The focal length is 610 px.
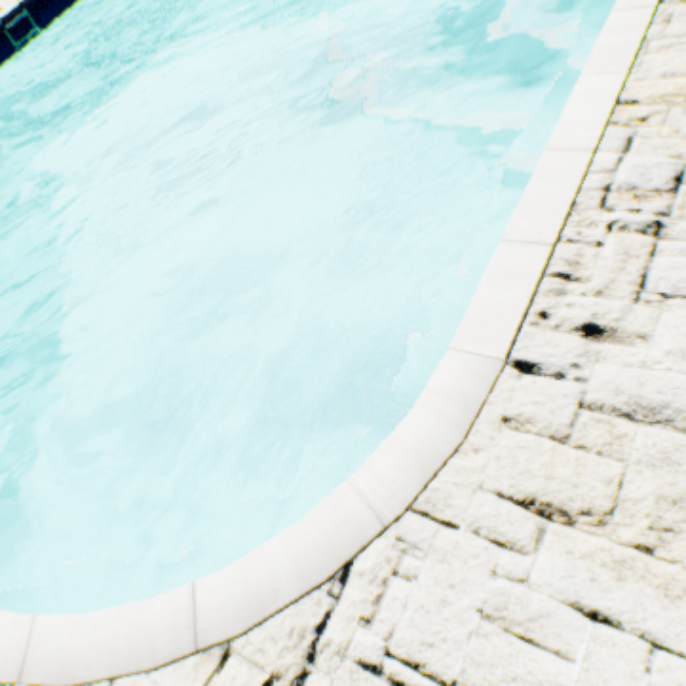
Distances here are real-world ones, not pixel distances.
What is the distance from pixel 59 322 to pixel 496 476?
8.07 m

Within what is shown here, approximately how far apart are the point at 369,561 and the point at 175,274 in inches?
273

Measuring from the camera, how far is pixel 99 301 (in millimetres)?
9044

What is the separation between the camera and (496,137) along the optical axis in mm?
8101

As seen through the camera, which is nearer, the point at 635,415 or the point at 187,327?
the point at 635,415

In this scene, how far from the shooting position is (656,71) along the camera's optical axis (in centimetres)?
428

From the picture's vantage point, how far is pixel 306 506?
231 inches

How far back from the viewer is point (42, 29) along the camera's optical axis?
1288 centimetres

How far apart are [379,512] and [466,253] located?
498 cm

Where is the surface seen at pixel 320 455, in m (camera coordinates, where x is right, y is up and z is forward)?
(-0.26, -1.13, 6.18)

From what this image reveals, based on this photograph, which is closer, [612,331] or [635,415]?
[635,415]

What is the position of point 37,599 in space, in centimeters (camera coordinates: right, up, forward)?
(-306, -254, 582)

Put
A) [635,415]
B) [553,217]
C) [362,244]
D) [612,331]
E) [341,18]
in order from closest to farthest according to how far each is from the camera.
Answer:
[635,415], [612,331], [553,217], [362,244], [341,18]

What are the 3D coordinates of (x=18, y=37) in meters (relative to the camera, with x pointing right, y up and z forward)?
(-7.06, 6.63, 12.45)

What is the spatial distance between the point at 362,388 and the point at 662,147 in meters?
3.62

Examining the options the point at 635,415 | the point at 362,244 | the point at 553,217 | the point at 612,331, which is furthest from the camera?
the point at 362,244

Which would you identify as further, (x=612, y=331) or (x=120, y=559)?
(x=120, y=559)

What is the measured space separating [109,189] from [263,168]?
11.2 feet

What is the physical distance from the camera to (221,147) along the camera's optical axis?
35.5 feet

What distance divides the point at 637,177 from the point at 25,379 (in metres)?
8.02

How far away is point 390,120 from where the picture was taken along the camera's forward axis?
9186mm

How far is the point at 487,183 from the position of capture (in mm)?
7967

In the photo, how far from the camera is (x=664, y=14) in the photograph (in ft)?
15.3
